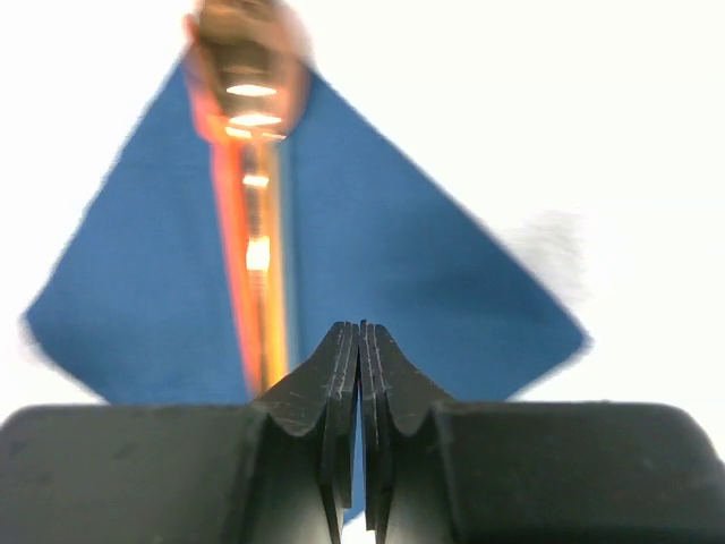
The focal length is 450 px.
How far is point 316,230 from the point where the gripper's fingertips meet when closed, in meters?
0.053

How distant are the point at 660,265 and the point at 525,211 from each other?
0.056 m

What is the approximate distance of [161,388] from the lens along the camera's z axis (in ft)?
0.743

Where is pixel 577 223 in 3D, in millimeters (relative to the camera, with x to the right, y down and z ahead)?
(83, -18, 170)

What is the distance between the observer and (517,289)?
7.07 inches

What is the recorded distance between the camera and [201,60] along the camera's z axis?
16.4cm

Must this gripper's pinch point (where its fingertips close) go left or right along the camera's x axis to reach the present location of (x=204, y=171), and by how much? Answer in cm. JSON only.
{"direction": "left", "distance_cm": 6.3}

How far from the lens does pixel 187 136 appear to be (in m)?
0.184

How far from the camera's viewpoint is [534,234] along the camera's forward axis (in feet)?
0.569

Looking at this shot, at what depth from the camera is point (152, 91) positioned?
0.182 m

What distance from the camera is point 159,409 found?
3.4cm

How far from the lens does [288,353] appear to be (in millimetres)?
207

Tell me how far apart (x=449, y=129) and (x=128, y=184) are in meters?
0.139

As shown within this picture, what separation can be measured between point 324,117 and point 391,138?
27 millimetres

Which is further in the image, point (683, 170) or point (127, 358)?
point (127, 358)

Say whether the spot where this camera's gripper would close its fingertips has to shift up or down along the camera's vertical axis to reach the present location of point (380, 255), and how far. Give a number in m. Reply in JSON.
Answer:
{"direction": "up", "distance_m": 0.025}

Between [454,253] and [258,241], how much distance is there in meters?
0.082

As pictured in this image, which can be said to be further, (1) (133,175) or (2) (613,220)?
(1) (133,175)

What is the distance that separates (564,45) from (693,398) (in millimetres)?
150

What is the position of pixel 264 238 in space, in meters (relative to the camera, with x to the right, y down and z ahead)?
(-0.041, -0.014, 0.189)

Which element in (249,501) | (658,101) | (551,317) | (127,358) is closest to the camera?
(249,501)

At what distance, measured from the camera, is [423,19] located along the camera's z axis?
0.157 metres

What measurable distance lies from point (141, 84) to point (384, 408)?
6.83 inches

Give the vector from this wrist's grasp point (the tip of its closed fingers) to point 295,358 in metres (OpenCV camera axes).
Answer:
(-0.027, 0.022, 0.058)

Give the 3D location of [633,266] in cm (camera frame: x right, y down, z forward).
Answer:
(10.6, -0.1, 17.1)

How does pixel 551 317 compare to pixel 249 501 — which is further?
pixel 551 317

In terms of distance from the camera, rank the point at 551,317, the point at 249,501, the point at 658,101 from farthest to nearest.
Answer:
the point at 551,317 > the point at 658,101 > the point at 249,501
